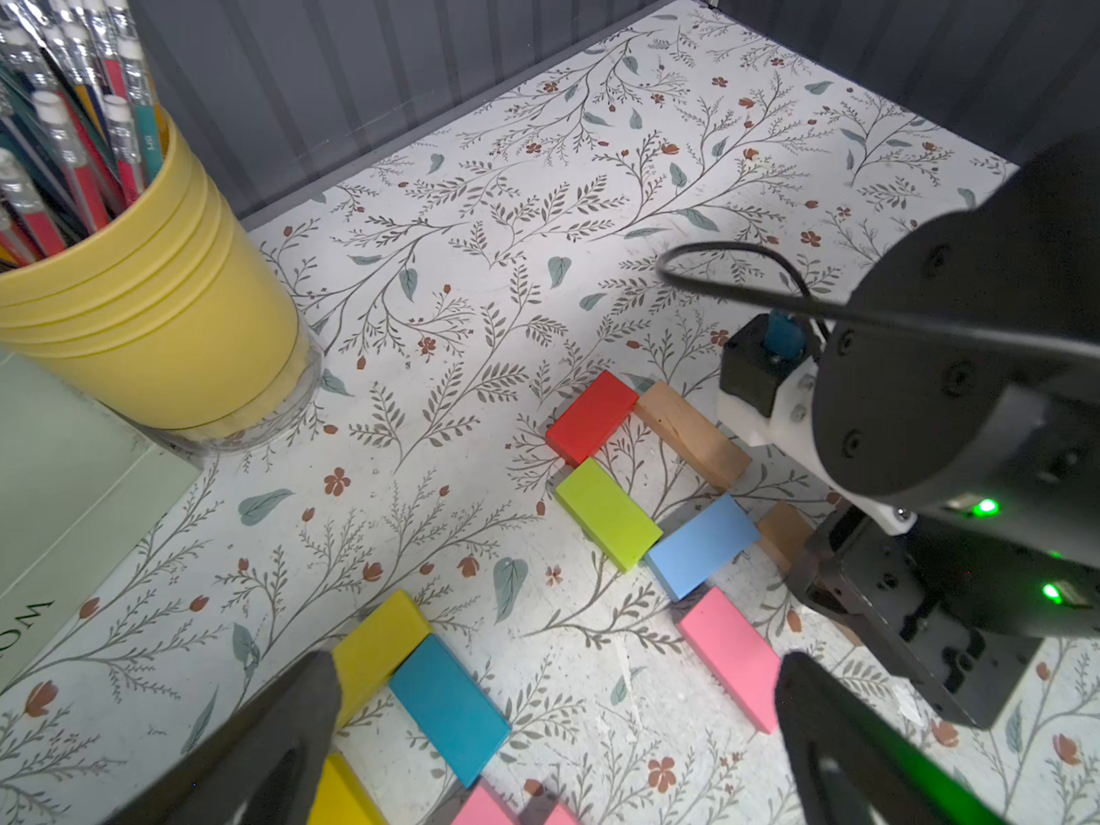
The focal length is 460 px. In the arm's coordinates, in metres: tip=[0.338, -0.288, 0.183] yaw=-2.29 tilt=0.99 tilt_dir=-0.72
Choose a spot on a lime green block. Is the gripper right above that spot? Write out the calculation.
Lime green block: at (607, 513)
Going straight down, the gripper lands at: (555, 686)
Gap right in the image ≈ 0.031 m
Gap up in the image ≈ 0.082 m
Image right, in the arm's axes = (cos(yaw), sin(yaw)) = (cos(-2.29), sin(-2.29)) = (-0.659, -0.752)
Image up, in the arm's axes = (-sin(yaw), cos(yaw)) = (0.752, -0.659)
Move = gap right × image right + gap up × image up = 0.031 × (-0.659, -0.752) + 0.082 × (0.752, -0.659) = (0.041, -0.077) m
New position = tip + move = (0.338, -0.288) + (0.041, -0.077) = (0.379, -0.365) m
Distance to move = √(0.041² + (-0.077)²) = 0.087 m
Lined up (within 0.02 m)? 0.087 ≥ 0.02, so no
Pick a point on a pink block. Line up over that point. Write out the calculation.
Pink block: at (717, 631)
Going straight down, the gripper lands at: (555, 686)
Gap right in the image ≈ 0.084 m
Gap up in the image ≈ 0.022 m
Image right, in the arm's axes = (cos(yaw), sin(yaw)) = (cos(-2.29), sin(-2.29)) = (-0.659, -0.752)
Image up, in the arm's axes = (-sin(yaw), cos(yaw)) = (0.752, -0.659)
Move = gap right × image right + gap up × image up = 0.084 × (-0.659, -0.752) + 0.022 × (0.752, -0.659) = (-0.039, -0.078) m
New position = tip + move = (0.338, -0.288) + (-0.039, -0.078) = (0.299, -0.366) m
Distance to move = √((-0.039)² + (-0.078)²) = 0.087 m
Lined up before moving (within 0.02 m)? 0.087 ≥ 0.02, so no
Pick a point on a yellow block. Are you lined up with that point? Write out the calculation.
Yellow block: at (387, 637)
Going straight down, the gripper lands at: (555, 686)
Gap right in the image ≈ -0.087 m
Gap up in the image ≈ 0.021 m
Image right, in the arm's axes = (cos(yaw), sin(yaw)) = (cos(-2.29), sin(-2.29)) = (-0.659, -0.752)
Image up, in the arm's axes = (-sin(yaw), cos(yaw)) = (0.752, -0.659)
Move = gap right × image right + gap up × image up = -0.087 × (-0.659, -0.752) + 0.021 × (0.752, -0.659) = (0.073, 0.052) m
New position = tip + move = (0.338, -0.288) + (0.073, 0.052) = (0.411, -0.236) m
Distance to move = √(0.073² + 0.052²) = 0.090 m
Lined up (within 0.02 m)? 0.090 ≥ 0.02, so no
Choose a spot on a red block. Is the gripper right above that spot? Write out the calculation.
Red block: at (593, 416)
Going straight down, the gripper lands at: (555, 686)
Gap right in the image ≈ 0.026 m
Gap up in the image ≈ 0.139 m
Image right, in the arm's axes = (cos(yaw), sin(yaw)) = (cos(-2.29), sin(-2.29)) = (-0.659, -0.752)
Image up, in the arm's axes = (-sin(yaw), cos(yaw)) = (0.752, -0.659)
Move = gap right × image right + gap up × image up = 0.026 × (-0.659, -0.752) + 0.139 × (0.752, -0.659) = (0.087, -0.111) m
New position = tip + move = (0.338, -0.288) + (0.087, -0.111) = (0.425, -0.399) m
Distance to move = √(0.087² + (-0.111)²) = 0.141 m
Lined up (within 0.02 m)? 0.141 ≥ 0.02, so no
